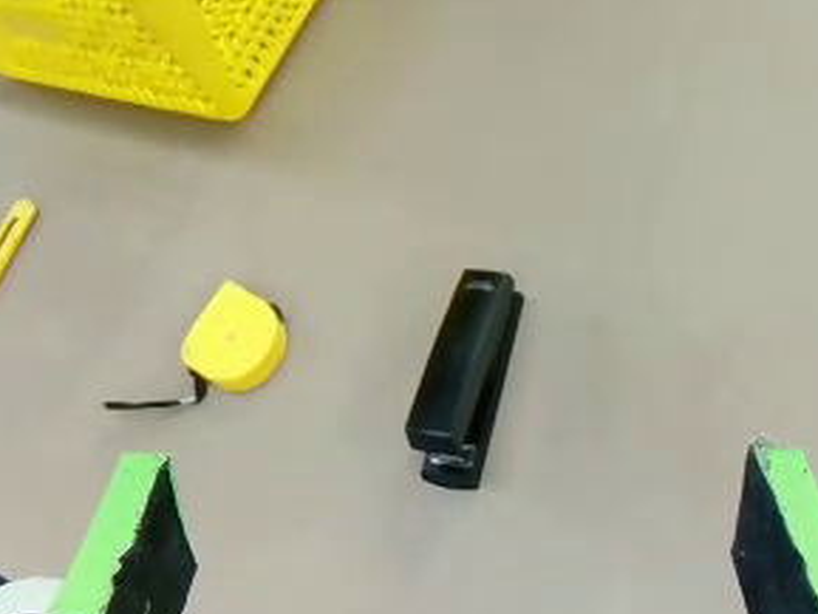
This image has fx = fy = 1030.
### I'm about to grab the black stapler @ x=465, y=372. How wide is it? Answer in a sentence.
The breadth of the black stapler @ x=465, y=372 is about 0.042 m.

